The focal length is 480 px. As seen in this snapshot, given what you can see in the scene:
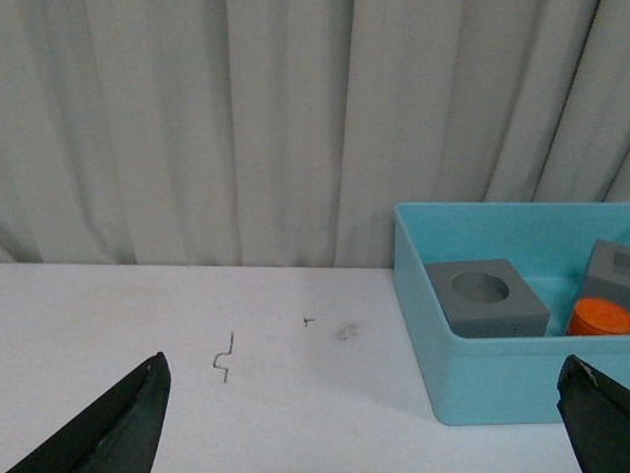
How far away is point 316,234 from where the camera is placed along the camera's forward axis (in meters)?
0.583

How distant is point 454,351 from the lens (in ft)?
1.144

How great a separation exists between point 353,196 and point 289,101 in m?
0.129

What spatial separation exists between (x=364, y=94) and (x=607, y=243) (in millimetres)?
299

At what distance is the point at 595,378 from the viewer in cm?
8.9

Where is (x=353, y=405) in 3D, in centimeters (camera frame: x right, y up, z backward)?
(3.4, -14.8, -41.3)

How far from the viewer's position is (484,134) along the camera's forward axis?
1.711ft

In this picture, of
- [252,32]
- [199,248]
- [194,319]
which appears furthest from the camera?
[199,248]

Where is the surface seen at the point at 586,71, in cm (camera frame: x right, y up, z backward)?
(26.7, 16.2, -47.7)

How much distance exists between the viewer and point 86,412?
0.078m

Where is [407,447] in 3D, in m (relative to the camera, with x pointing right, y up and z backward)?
(0.075, -0.170, -0.376)

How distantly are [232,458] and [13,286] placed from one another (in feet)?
1.224

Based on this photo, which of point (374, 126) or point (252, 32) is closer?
point (252, 32)

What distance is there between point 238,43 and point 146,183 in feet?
0.602

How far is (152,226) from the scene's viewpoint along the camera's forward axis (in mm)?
565

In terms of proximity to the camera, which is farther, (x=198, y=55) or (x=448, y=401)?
(x=198, y=55)

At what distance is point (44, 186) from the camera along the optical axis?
531 millimetres

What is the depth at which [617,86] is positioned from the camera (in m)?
0.483

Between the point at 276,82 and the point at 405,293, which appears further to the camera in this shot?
the point at 405,293

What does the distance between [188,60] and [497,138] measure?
0.330m

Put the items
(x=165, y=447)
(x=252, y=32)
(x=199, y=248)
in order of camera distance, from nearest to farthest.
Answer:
(x=165, y=447)
(x=252, y=32)
(x=199, y=248)

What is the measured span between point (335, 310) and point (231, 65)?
275 mm

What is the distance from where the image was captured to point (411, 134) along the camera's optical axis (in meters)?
0.506
